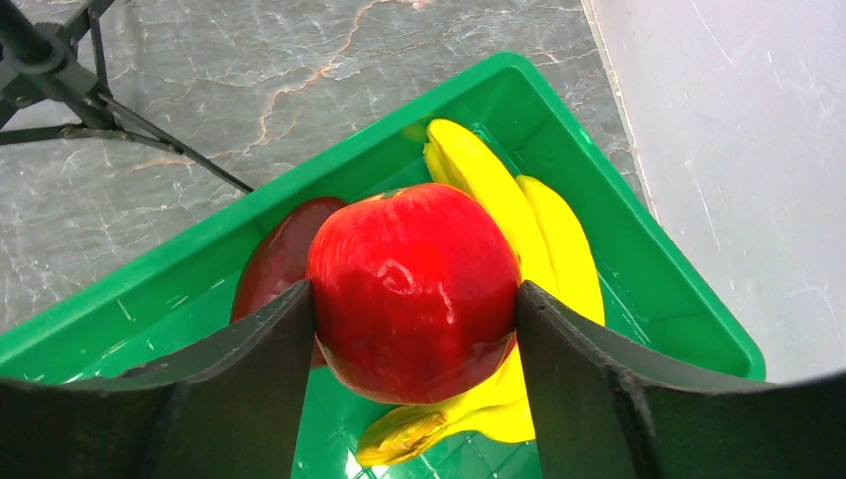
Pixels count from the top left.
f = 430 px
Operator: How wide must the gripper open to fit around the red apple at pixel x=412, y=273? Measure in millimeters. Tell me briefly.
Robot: Just about 67 millimeters.
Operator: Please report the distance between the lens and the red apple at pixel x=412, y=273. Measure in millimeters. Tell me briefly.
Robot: Estimated at 123 millimeters.
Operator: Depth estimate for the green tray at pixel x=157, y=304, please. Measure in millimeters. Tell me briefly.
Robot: It's 219 millimeters away.
